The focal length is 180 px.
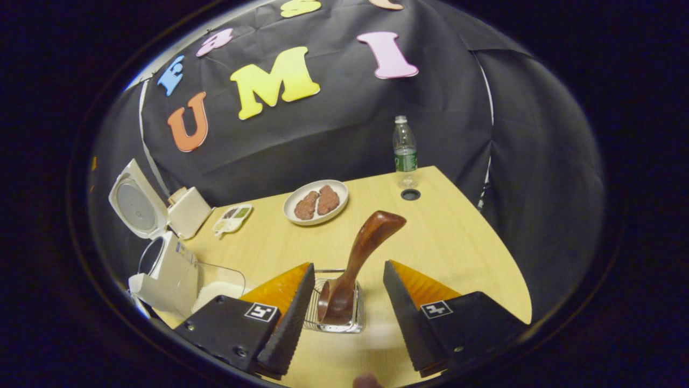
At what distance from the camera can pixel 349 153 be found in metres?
0.629

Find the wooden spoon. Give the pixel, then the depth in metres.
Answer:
(359, 257), 0.148 metres

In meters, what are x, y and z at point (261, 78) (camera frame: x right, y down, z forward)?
(-0.333, -0.539, 0.466)

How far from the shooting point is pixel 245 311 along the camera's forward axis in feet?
0.203

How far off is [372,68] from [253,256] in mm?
774

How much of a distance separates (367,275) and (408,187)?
0.292m

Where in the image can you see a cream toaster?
(189,210)

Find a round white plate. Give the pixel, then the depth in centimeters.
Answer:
(315, 201), 51.0 centimeters

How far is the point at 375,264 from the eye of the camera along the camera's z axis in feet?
0.924

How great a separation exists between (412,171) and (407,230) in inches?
7.32

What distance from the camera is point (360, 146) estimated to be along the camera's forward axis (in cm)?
61.5

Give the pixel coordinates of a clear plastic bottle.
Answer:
[405,151]

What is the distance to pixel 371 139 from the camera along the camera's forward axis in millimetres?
599

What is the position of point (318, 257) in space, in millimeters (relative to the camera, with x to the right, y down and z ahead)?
(-54, 138, 329)

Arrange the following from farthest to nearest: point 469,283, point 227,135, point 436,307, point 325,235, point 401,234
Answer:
point 227,135 > point 325,235 > point 401,234 > point 469,283 > point 436,307

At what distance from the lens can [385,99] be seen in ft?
1.693

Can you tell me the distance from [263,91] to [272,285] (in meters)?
0.727

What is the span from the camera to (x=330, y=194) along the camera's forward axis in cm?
50.9

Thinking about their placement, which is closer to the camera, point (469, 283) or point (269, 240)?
point (469, 283)

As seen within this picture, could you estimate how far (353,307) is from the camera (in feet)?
0.510

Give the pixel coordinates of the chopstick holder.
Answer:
(339, 327)

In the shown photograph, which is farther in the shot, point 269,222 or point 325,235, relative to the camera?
point 269,222

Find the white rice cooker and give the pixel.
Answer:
(162, 269)
